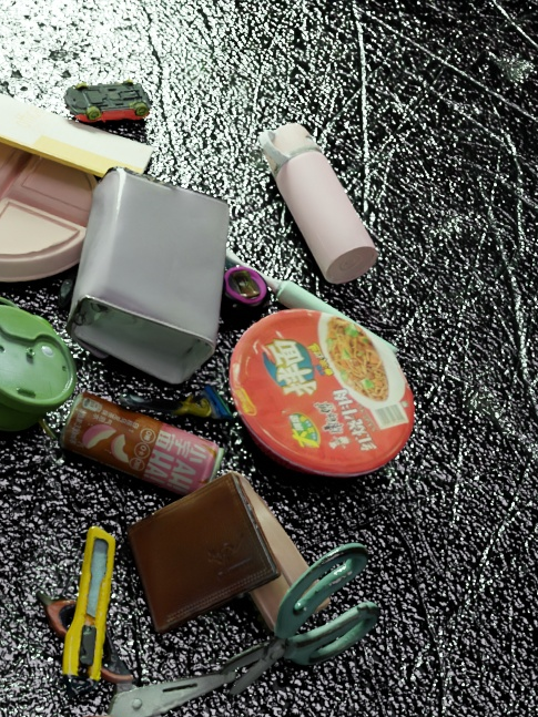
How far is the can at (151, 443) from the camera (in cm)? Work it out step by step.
Opposite edges: (67, 417), (214, 476)
Real span parallel to the image plane: about 14.8 cm
Span in pixels = sqrt((214 - 67)^2 + (476 - 417)^2) = 158 px
Focal length: about 1020 px
Depth = focal length * real span / span in pixels = 1020 * 14.8 / 158 = 95.5 cm
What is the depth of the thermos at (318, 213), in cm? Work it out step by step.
Opposite edges: (279, 126), (357, 278)
Real span parallel to the image plane: about 19.6 cm
Span in pixels = sqrt((357 - 279)^2 + (278 - 126)^2) = 171 px
Depth = focal length * real span / span in pixels = 1020 * 19.6 / 171 = 116.9 cm
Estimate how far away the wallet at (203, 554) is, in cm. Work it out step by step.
Opposite edges: (140, 579), (258, 524)
Real span parallel to the image plane: about 11.4 cm
Span in pixels = sqrt((258 - 140)^2 + (579 - 524)^2) = 130 px
Depth = focal length * real span / span in pixels = 1020 * 11.4 / 130 = 89.4 cm
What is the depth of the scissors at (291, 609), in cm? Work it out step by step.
Opposite edges: (367, 552), (228, 693)
Real span parallel to the image plane: about 17.0 cm
Span in pixels = sqrt((367 - 228)^2 + (693 - 552)^2) = 198 px
Depth = focal length * real span / span in pixels = 1020 * 17.0 / 198 = 87.6 cm
